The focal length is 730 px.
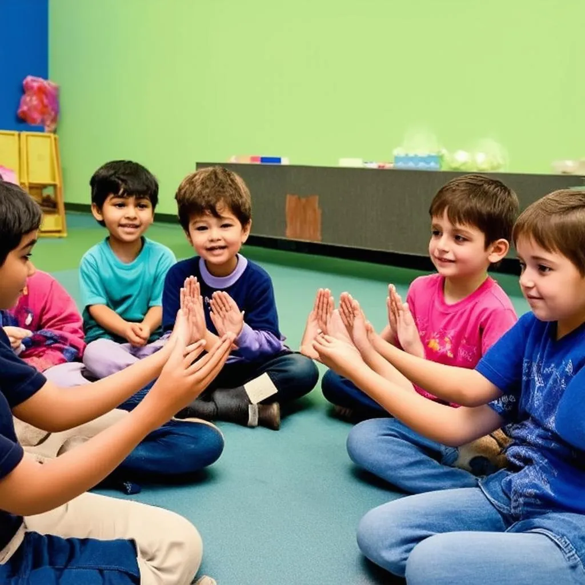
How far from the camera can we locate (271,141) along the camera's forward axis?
496 cm

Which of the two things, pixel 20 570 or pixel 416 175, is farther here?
pixel 416 175

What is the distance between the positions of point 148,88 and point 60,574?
532cm

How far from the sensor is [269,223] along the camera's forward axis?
4.29 meters

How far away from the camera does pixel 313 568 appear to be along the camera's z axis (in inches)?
47.3

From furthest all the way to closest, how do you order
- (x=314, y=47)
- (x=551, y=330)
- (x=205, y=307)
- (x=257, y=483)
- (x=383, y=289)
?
(x=314, y=47) → (x=383, y=289) → (x=205, y=307) → (x=257, y=483) → (x=551, y=330)

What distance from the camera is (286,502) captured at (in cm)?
144

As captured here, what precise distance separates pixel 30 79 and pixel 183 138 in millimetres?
1582

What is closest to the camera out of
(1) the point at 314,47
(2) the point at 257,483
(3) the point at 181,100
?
(2) the point at 257,483

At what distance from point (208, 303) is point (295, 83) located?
3.18m

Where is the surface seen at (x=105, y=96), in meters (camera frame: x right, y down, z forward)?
(-1.56, -1.63, 6.13)

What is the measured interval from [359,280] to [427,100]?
3.66 ft

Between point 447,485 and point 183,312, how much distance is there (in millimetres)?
627

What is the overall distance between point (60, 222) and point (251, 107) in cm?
155

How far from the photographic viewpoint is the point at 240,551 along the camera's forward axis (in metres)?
1.25

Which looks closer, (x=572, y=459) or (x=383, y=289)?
(x=572, y=459)

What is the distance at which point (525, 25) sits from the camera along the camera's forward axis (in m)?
3.71

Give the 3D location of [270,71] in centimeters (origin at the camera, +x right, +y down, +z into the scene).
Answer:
(-15, -147, 489)

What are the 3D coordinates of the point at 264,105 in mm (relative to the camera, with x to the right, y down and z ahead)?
(-187, -1261, 4969)

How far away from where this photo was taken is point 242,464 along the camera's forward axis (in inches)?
63.7

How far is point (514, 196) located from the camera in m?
1.67

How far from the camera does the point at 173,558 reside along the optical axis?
1.07 meters

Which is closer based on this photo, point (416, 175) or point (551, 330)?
point (551, 330)
